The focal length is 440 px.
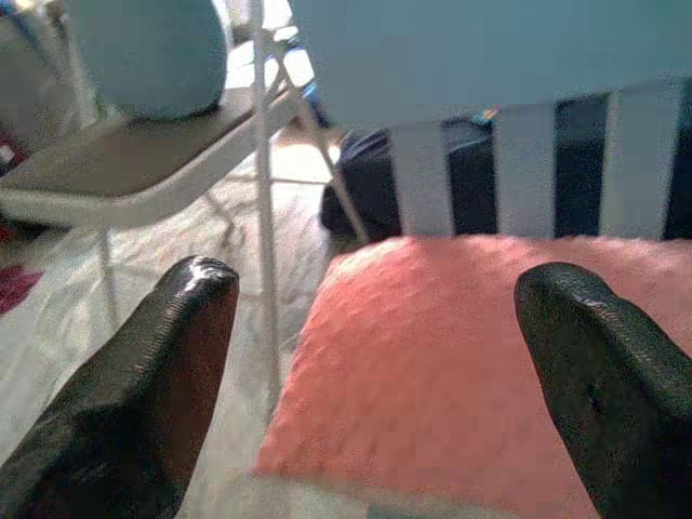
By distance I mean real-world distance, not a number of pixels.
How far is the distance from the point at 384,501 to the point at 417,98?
0.920 feet

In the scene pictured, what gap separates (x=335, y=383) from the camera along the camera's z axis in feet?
0.986

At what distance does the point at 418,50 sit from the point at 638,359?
30.7 cm

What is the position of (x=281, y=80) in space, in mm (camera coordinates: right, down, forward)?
(-99, -260, 631)

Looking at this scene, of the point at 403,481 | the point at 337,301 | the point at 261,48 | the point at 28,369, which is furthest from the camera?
the point at 28,369

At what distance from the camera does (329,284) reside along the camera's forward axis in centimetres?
38.8

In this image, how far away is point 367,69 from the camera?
335mm

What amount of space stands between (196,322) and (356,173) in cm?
74.5

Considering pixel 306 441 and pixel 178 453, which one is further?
pixel 306 441

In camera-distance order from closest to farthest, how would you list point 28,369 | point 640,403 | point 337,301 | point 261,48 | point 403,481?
point 640,403 → point 403,481 → point 337,301 → point 261,48 → point 28,369

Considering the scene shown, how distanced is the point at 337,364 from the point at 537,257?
6.96 inches

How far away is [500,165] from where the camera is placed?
0.375 meters

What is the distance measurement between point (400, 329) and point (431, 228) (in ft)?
0.406

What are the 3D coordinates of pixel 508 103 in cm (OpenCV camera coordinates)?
(12.0, -12.0, 33.3)

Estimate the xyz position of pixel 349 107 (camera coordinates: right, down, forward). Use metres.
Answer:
(0.000, -0.124, 0.355)

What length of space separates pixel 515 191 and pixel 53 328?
1.001 m

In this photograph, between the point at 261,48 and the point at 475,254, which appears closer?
the point at 475,254

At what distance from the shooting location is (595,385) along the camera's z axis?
72mm

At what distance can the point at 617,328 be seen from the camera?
0.069 metres

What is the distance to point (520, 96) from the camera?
1.080 ft

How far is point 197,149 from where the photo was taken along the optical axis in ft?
1.806

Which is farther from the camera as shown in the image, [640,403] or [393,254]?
[393,254]

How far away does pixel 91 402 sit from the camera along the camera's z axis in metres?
0.057
